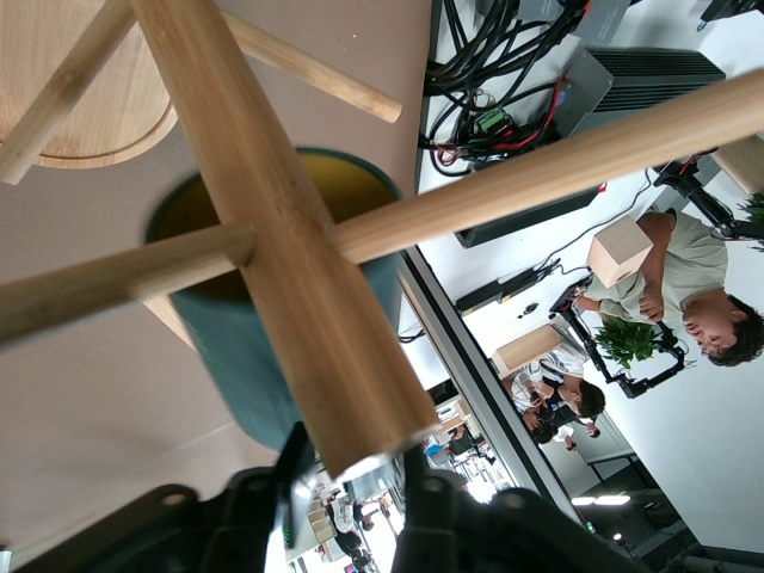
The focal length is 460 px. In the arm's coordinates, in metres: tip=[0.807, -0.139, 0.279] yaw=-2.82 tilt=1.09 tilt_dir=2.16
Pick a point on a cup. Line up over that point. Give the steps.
Cup: pixel (228, 346)
Where the gripper would land: (147, 23)
Gap right in the picture ≈ -0.018 m (as if seen from straight overhead; perspective puts the point's pixel right of the landing spot)
Gap up in the picture ≈ 0.047 m (as if seen from straight overhead; perspective puts the point's pixel below the landing spot)
Picture right, in the arm's axes = (cos(yaw), sin(yaw)) = (cos(-2.82), sin(-2.82)) = (-0.949, -0.316)
Picture up, in the arm's axes = (-sin(yaw), cos(yaw)) = (0.316, -0.949)
Move = gap right × picture right + gap up × picture up = -0.018 × (-0.949, -0.316) + 0.047 × (0.316, -0.949) = (0.032, -0.039) m
New position = tip + move = (0.807, -0.139) + (0.032, -0.039) = (0.839, -0.178) m
Length of the move = √(0.032² + (-0.039)²) = 0.050 m
Lined up to begin with (within 0.02 m)? 0.050 ≥ 0.02, so no
